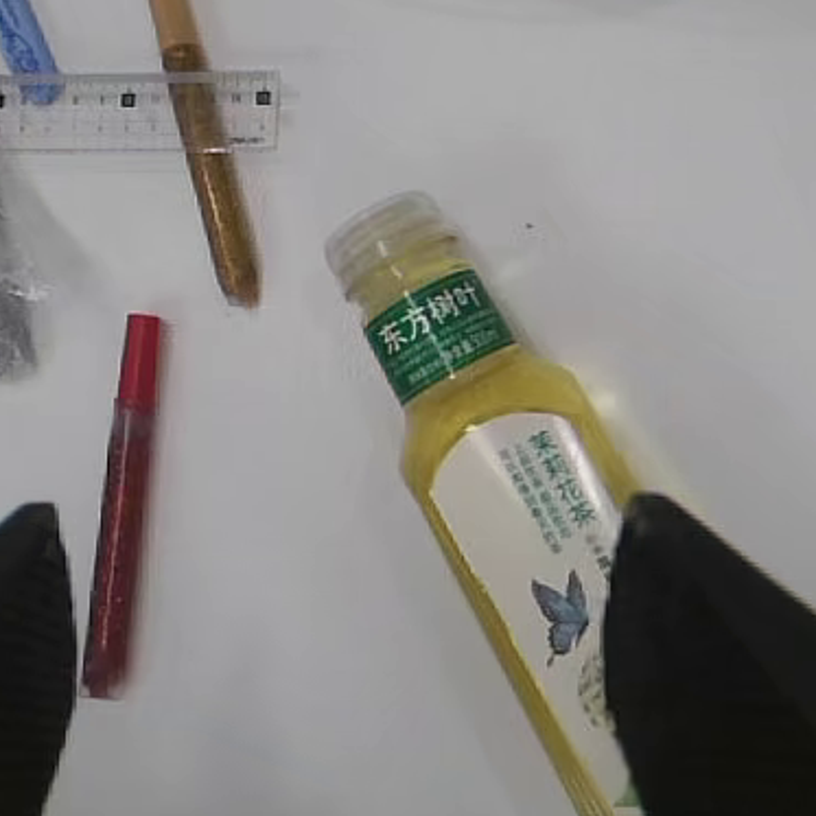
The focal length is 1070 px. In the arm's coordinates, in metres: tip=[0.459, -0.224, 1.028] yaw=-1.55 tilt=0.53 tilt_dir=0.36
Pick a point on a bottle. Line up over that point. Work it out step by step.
Bottle: pixel (517, 475)
Spot straight below the gripper: (446, 439)
Error right in the image: about 0.020 m
Error up in the image: about -0.009 m
Image right, in the arm's axes = (cos(yaw), sin(yaw)) = (cos(-1.55), sin(-1.55)) = (0.021, -1.000)
Image up, in the arm's axes = (-sin(yaw), cos(yaw)) = (1.000, 0.021)
Move = error right * image right + error up * image up = 0.020 * (0.021, -1.000) + (-0.009) * (1.000, 0.021) = (-0.009, -0.020) m
New position = tip + move = (0.459, -0.224) + (-0.009, -0.020) = (0.450, -0.244) m
Length of the move = sqrt((-0.009)^2 + (-0.020)^2) = 0.022 m
Lined up before the move (within 0.02 m)? 0.022 >= 0.02, so no
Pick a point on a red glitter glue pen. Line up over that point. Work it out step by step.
Red glitter glue pen: pixel (132, 432)
Spot straight below the gripper: (446, 439)
Error right in the image: about -0.112 m
Error up in the image: about 0.000 m
Image right, in the arm's axes = (cos(yaw), sin(yaw)) = (cos(-1.55), sin(-1.55)) = (0.021, -1.000)
Image up, in the arm's axes = (-sin(yaw), cos(yaw)) = (1.000, 0.021)
Move = error right * image right + error up * image up = -0.112 * (0.021, -1.000) + 0.000 * (1.000, 0.021) = (-0.002, 0.112) m
New position = tip + move = (0.459, -0.224) + (-0.002, 0.112) = (0.457, -0.112) m
Length of the move = sqrt((-0.002)^2 + 0.112^2) = 0.112 m
Lined up before the move (within 0.02 m)? 0.112 >= 0.02, so no
